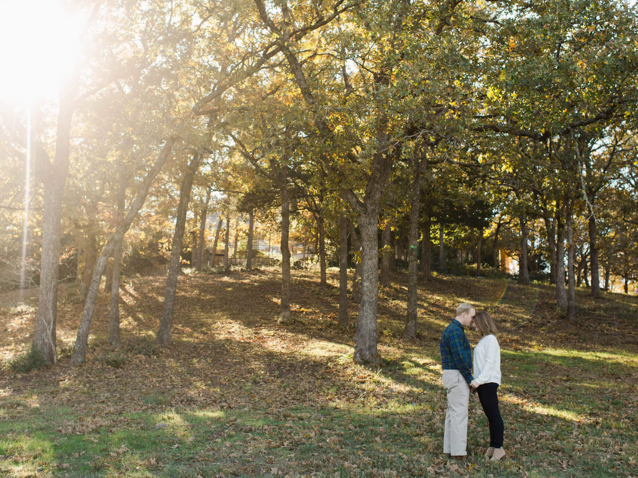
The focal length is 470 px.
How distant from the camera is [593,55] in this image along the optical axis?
9810mm

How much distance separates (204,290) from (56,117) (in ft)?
48.7

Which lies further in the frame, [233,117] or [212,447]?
[233,117]

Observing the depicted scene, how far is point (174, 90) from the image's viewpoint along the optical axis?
1561 centimetres

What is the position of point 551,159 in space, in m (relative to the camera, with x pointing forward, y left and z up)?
(18.94, -9.31, 3.20)

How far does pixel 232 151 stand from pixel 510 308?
16.4 metres

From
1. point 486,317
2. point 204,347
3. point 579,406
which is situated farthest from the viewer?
point 204,347

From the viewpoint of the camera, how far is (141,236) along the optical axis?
21.6 m

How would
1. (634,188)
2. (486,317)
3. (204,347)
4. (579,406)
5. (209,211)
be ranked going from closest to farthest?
(486,317), (579,406), (204,347), (634,188), (209,211)

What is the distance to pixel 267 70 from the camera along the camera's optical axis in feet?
62.5

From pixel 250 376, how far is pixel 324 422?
16.4 feet

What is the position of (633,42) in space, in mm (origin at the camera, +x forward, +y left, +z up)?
(9693, -6431, 4014)

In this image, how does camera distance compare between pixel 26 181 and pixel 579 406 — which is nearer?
pixel 579 406

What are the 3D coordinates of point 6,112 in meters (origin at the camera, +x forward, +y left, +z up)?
(13.16, 8.79, 3.57)

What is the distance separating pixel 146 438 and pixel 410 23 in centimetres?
1125

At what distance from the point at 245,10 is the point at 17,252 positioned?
2640 centimetres

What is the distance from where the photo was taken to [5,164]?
51.6ft

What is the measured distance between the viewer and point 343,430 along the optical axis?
7.57 metres

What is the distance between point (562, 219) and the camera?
2186cm

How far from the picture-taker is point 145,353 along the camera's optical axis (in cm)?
1529

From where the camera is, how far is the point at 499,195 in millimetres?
20026

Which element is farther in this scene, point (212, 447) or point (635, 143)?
point (635, 143)

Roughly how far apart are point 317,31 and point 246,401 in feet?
41.9
